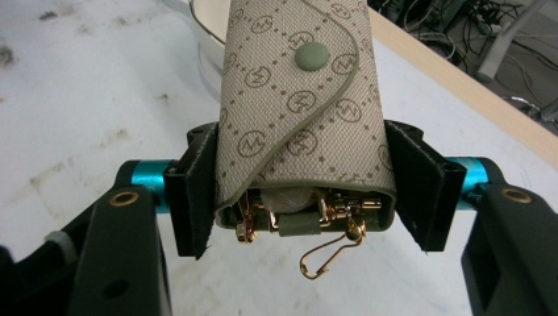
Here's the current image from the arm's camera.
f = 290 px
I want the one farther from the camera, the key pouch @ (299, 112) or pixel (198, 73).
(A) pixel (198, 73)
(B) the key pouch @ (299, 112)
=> A
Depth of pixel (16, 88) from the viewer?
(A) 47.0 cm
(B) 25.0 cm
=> B
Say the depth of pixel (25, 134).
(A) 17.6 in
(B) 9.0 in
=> B
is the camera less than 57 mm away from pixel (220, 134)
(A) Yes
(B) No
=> B
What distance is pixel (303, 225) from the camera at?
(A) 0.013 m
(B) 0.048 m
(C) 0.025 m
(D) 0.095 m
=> D
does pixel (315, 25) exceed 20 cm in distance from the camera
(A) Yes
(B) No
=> B
